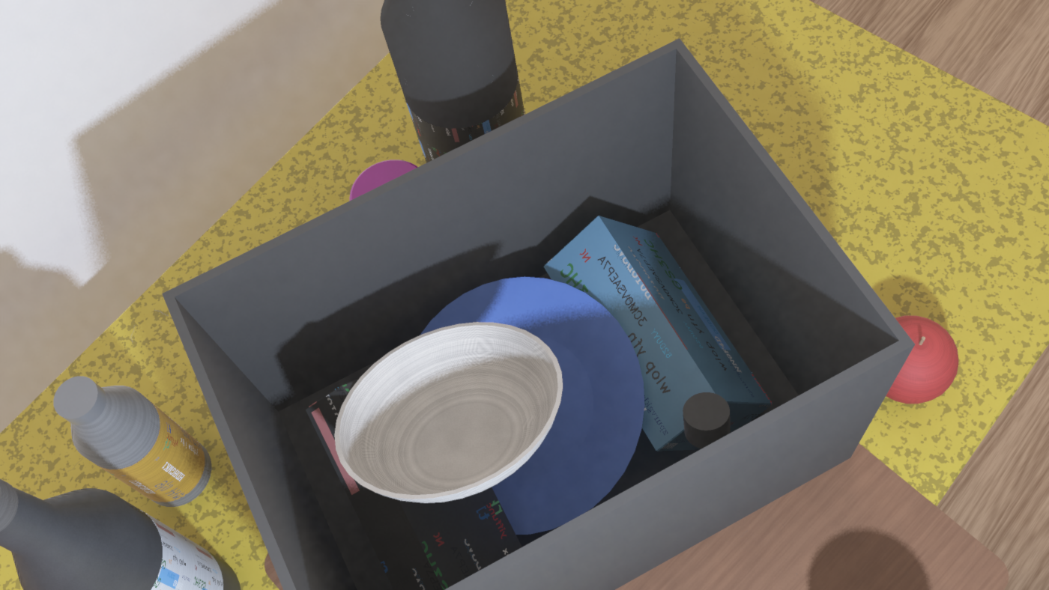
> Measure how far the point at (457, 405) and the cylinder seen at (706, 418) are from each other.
The cylinder seen at (706, 418) lies at a distance from the point at (457, 405) of about 16.3 centimetres.
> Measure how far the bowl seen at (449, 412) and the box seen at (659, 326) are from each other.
The box seen at (659, 326) lies at a distance from the bowl seen at (449, 412) of about 16.4 centimetres.
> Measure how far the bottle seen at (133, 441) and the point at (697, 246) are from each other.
The point at (697, 246) lies at a distance from the bottle seen at (133, 441) of about 46.3 centimetres.
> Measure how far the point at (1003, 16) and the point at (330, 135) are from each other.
The point at (330, 135) lies at a distance from the point at (1003, 16) of about 156.5 centimetres.
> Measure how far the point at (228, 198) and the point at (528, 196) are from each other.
The point at (528, 196) lies at a distance from the point at (228, 198) of about 46.5 centimetres.
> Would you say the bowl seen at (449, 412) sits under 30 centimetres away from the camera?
no
